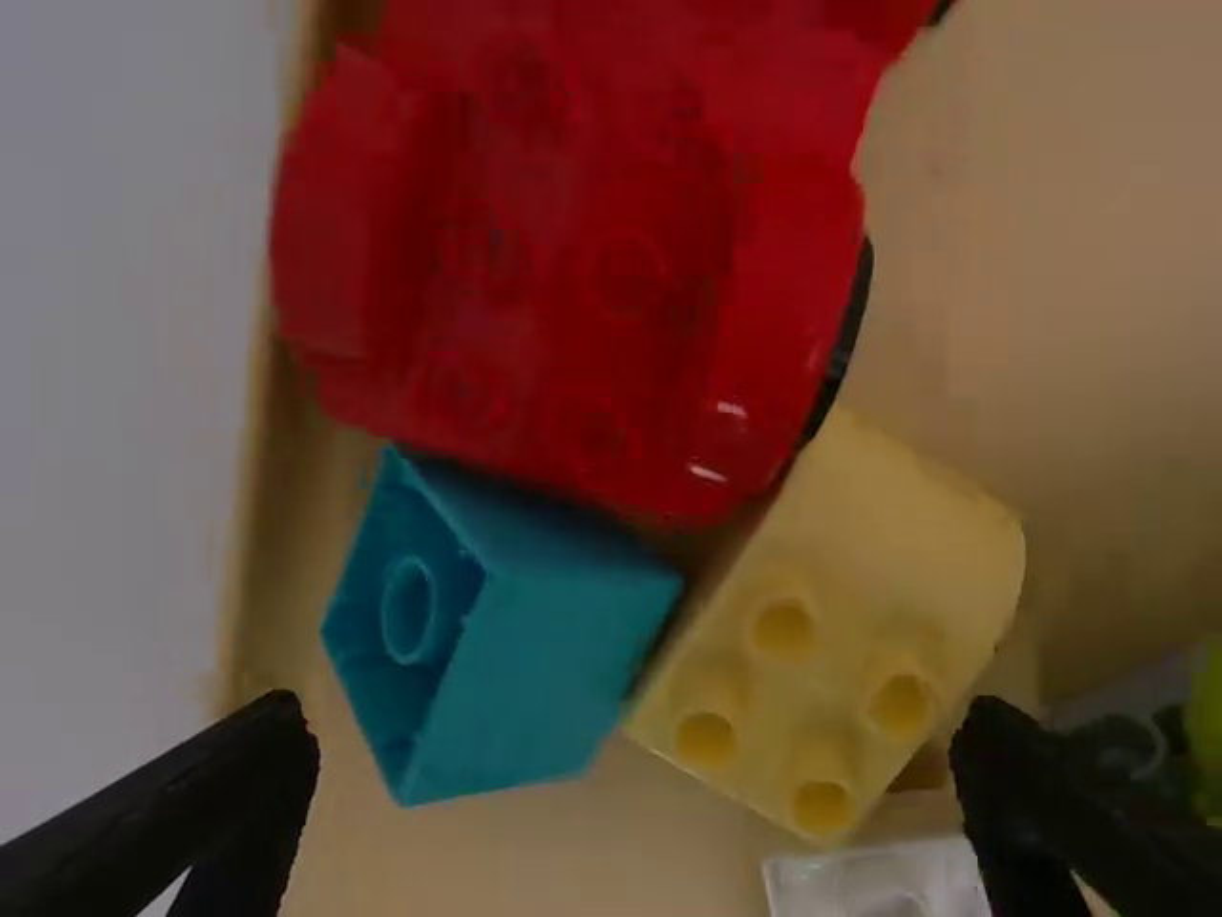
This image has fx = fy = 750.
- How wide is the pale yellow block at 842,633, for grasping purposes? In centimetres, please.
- 3.4 cm
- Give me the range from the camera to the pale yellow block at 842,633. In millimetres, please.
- 90 mm
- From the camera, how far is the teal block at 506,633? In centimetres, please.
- 8.4 cm
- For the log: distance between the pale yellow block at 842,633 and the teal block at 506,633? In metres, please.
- 0.040 m
